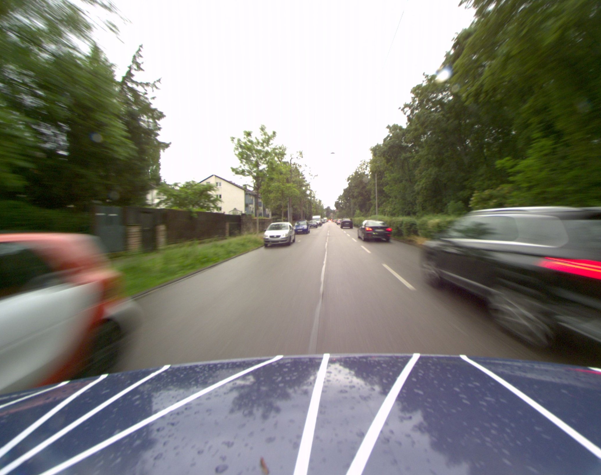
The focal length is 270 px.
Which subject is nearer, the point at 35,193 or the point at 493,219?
the point at 35,193

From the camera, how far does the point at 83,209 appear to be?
1135cm

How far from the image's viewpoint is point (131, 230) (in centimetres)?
1222

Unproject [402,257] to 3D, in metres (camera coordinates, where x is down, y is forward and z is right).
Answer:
(0.84, 10.66, 4.23)

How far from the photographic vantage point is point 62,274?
2.70 meters

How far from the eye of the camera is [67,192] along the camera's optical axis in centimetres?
1115

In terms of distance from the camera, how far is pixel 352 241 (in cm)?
1828

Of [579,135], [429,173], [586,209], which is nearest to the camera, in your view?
[579,135]

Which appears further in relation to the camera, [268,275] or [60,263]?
[268,275]

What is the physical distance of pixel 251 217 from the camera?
95.4 ft

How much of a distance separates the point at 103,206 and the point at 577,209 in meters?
20.9

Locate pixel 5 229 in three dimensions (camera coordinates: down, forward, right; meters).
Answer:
(-0.24, 7.98, -7.81)

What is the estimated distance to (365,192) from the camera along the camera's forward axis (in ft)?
239

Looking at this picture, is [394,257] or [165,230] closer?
[394,257]

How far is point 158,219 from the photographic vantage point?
1413cm

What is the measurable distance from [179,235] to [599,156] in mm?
21057

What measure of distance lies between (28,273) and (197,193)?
2151 cm

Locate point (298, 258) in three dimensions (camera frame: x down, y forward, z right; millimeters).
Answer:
(881, 11258, -27)

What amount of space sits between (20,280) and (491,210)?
64.8 feet

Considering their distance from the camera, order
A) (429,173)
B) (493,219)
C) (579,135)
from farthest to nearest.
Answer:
1. (429,173)
2. (493,219)
3. (579,135)

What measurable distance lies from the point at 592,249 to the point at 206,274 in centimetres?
915

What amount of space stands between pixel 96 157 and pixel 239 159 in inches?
422

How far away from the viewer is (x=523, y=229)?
3114mm
